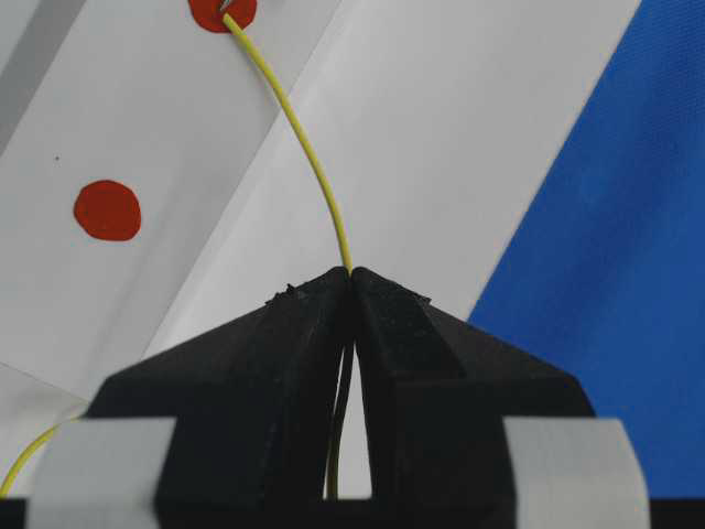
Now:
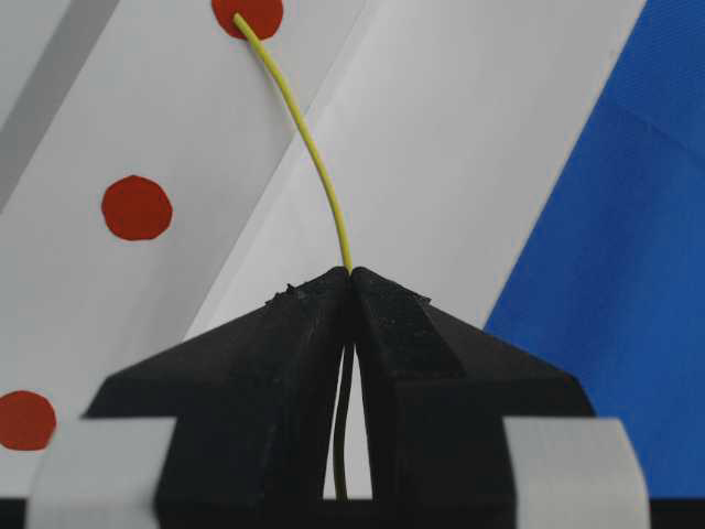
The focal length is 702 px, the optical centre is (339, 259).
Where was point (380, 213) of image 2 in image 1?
[454, 37]
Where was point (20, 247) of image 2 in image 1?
[107, 33]
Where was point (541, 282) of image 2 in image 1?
[608, 123]
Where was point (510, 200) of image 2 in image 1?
[583, 33]
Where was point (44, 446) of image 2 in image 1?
[127, 237]
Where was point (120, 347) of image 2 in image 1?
[202, 143]
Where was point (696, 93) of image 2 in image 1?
out of view
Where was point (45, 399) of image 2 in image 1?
[129, 190]
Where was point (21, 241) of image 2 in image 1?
[109, 28]
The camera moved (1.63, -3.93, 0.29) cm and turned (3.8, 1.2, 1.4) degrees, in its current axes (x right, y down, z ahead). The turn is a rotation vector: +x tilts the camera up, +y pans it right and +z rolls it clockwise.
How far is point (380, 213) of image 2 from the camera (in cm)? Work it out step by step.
Same point in image 1: (454, 37)
Lens distortion: small
Without the rotation = (454, 37) rotated by (-3.8, -1.2, -1.4) degrees = (432, 85)
Disparity in y = 85 − 213 = -128 px
Pixels from centre = 85 − 259 = -174 px
Depth = (focal length × move down − pixels from centre × move ahead) / disparity = (702 × (-3.93) − (-174) × 0.29) / (-128) = (-2758.86 − (-50.46)) / (-128) = -2708.4 / (-128) = 21.2 cm
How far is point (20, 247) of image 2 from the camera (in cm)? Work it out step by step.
Same point in image 1: (107, 33)
Lens distortion: small
Without the rotation = (107, 33) rotated by (-3.8, -1.2, -1.4) degrees = (90, 88)
Disparity in y = 88 − 247 = -159 px
Pixels from centre = 88 − 259 = -171 px
Depth = (focal length × move down − pixels from centre × move ahead) / disparity = (702 × (-3.93) − (-171) × 0.29) / (-159) = (-2758.86 − (-49.59)) / (-159) = -2709.27 / (-159) = 17.0 cm
